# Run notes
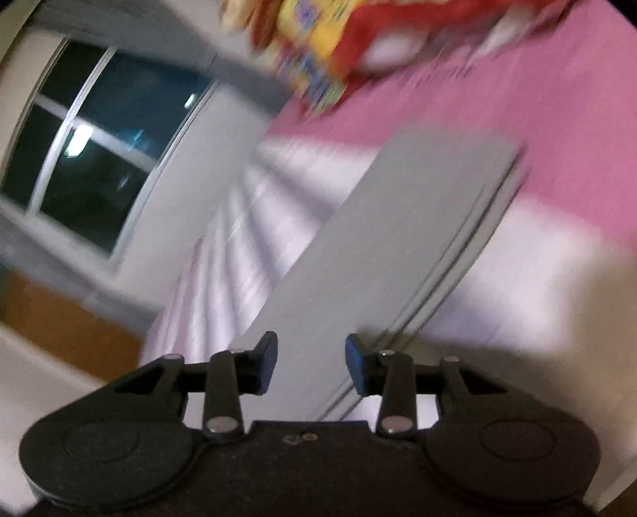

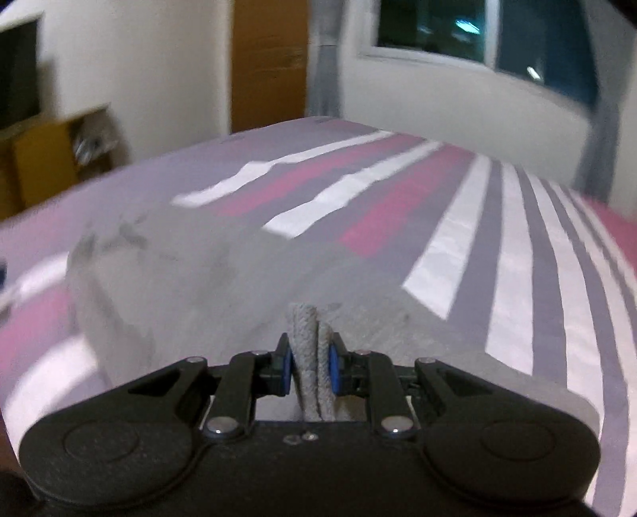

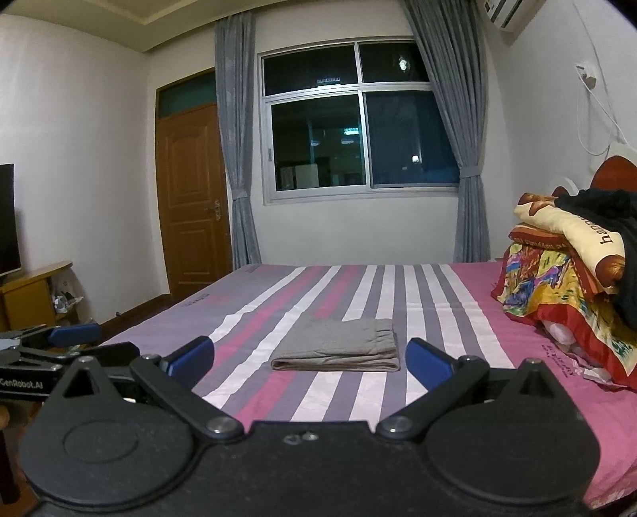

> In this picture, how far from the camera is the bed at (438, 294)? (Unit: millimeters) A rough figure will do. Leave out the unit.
1087
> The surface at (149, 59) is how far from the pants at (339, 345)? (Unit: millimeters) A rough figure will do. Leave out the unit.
3355
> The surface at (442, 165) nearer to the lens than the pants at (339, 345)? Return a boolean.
False
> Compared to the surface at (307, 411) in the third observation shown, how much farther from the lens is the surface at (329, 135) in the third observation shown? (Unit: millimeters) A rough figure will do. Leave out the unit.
1726
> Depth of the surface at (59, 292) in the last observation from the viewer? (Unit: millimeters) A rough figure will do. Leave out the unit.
1390
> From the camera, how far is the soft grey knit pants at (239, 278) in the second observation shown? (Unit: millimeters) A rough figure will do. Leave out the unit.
289
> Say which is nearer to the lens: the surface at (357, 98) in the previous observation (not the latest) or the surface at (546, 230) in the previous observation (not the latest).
surface at (546, 230) in the previous observation (not the latest)
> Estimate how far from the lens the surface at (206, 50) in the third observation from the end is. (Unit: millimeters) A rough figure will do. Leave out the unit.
1457
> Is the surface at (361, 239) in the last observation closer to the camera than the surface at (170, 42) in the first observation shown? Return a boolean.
False
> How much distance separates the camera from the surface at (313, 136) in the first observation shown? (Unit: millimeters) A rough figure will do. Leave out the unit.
547
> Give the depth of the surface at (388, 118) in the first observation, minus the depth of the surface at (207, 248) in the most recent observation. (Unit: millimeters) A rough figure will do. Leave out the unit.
-2223
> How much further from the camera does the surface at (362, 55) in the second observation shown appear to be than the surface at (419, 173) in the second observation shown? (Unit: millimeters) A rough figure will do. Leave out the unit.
923
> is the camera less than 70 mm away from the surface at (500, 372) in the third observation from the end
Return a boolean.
False
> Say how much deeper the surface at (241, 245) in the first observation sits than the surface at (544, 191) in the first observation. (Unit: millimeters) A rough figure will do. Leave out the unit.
461
